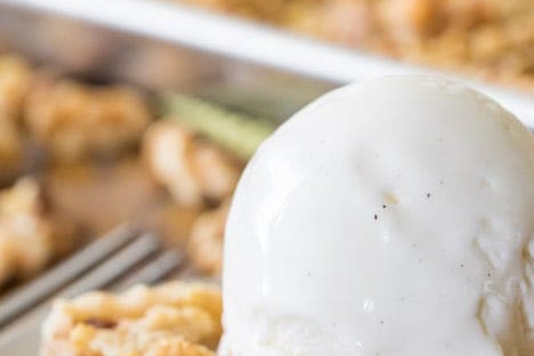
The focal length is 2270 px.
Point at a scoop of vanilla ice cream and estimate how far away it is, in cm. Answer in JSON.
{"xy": [394, 264], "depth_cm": 34.7}
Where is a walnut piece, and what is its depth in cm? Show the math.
Pixel: (85, 119)
Endpoints: (24, 115), (147, 122)
Size in the image = sqrt((147 - 24)^2 + (122 - 115)^2) = 123 px
Real size ≈ 2.7 cm
Distance = focal length * real size / size in the image = 2270 * 2.7 / 123 = 49.8 cm
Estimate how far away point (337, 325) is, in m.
0.349
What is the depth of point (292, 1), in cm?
53.2
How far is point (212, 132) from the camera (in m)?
0.497
